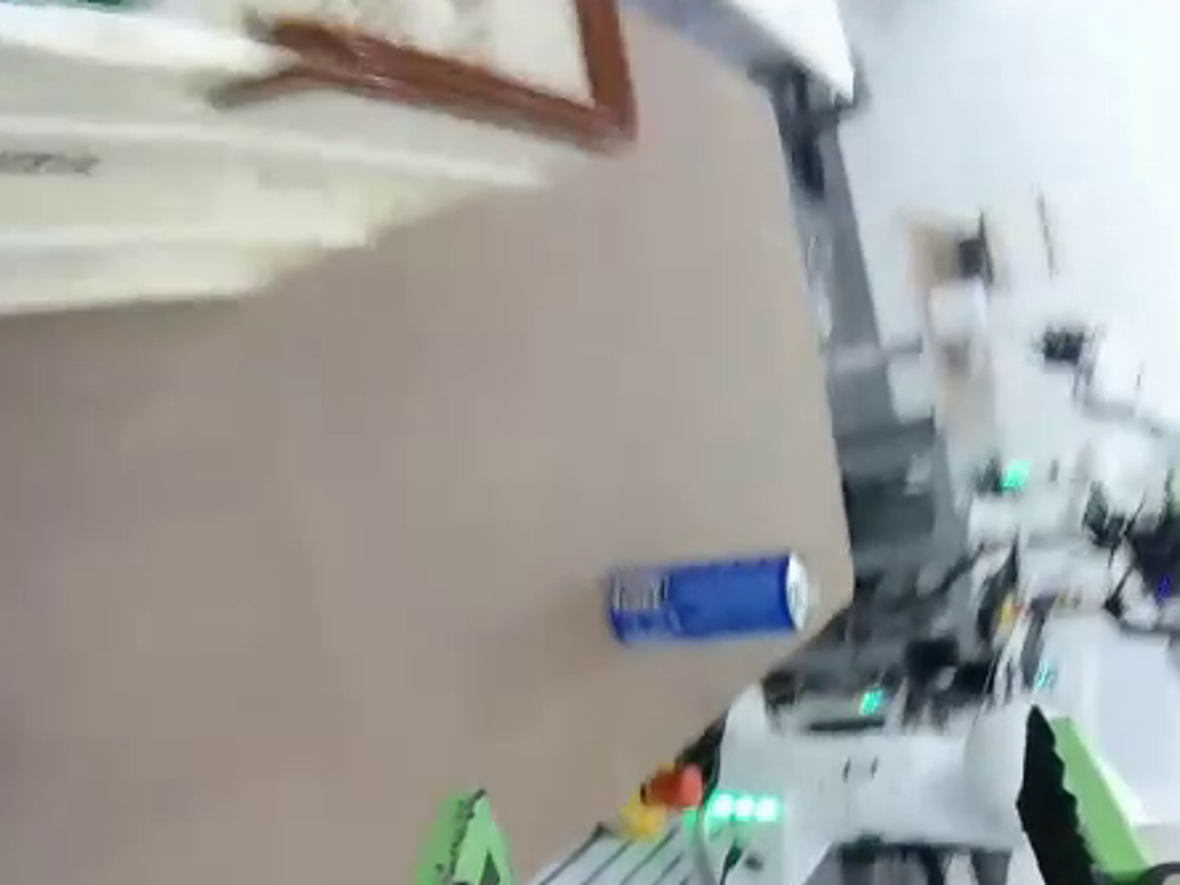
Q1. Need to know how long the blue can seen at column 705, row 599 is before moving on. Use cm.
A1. 13.5

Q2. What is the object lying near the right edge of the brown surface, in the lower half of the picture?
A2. A blue can

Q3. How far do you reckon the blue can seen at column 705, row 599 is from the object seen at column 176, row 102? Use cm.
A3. 47.0

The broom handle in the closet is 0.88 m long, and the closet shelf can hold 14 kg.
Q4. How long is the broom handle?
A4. 0.88 m

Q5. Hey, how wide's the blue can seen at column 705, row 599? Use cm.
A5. 4.9

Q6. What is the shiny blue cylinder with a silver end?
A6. It is a drink can lying on its side.

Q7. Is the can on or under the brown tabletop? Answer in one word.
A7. On

